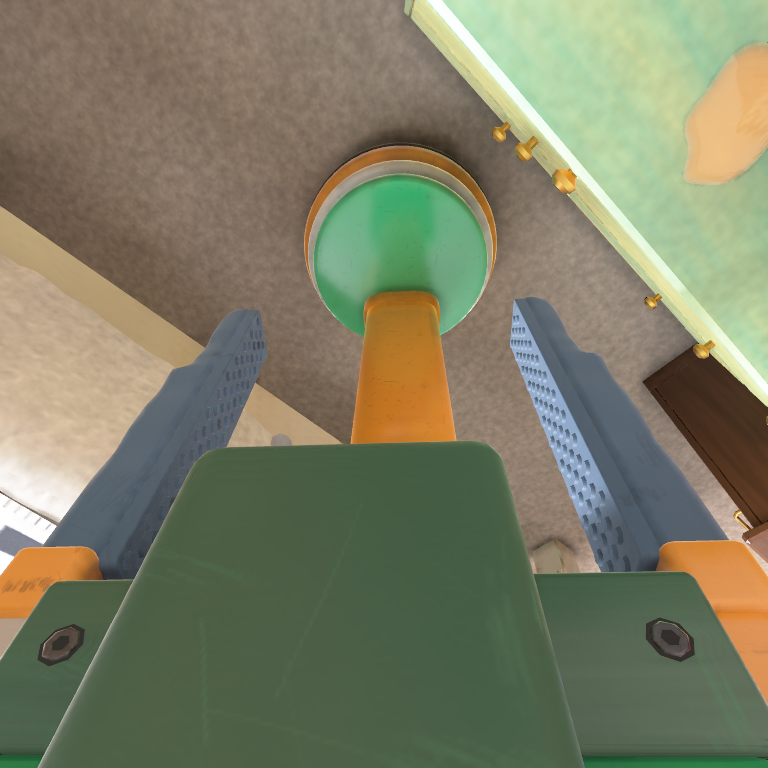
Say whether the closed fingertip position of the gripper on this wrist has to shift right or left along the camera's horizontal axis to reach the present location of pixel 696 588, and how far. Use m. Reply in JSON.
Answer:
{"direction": "right", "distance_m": 0.036}

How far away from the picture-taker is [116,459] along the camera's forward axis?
10.2 centimetres

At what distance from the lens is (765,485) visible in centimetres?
97.5

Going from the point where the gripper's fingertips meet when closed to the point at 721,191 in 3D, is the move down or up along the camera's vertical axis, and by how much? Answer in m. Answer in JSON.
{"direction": "up", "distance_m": 0.139}

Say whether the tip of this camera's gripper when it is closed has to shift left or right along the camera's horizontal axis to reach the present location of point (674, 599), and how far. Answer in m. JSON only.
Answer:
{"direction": "right", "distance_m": 0.032}

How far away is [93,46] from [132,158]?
205 mm

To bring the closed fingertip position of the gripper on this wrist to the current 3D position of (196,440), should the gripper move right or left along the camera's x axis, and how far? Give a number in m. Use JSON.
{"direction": "left", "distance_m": 0.042}

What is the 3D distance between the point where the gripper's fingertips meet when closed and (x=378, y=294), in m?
0.894

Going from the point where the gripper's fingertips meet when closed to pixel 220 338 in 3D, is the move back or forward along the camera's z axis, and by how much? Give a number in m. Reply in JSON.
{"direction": "back", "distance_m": 0.021}

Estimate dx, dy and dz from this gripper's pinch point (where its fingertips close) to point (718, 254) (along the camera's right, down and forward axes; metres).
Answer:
(0.291, -0.094, 0.278)

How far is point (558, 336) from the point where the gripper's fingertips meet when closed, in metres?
0.056

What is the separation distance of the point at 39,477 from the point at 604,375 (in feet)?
2.316

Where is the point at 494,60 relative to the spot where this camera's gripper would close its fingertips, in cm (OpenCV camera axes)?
(8.0, -21.8, 20.6)

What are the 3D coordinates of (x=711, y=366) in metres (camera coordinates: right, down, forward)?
(0.793, -0.042, 1.234)

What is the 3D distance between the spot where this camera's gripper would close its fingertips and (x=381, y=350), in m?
0.684

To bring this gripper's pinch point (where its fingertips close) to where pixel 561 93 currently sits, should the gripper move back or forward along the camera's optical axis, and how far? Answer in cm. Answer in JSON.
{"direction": "forward", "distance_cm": 21.6}

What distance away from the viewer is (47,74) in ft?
3.384

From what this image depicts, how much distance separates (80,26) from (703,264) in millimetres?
1178

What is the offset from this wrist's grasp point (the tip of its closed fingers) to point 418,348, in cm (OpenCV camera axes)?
(5.7, -4.0, 68.1)

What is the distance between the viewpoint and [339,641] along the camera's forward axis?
3.3 centimetres
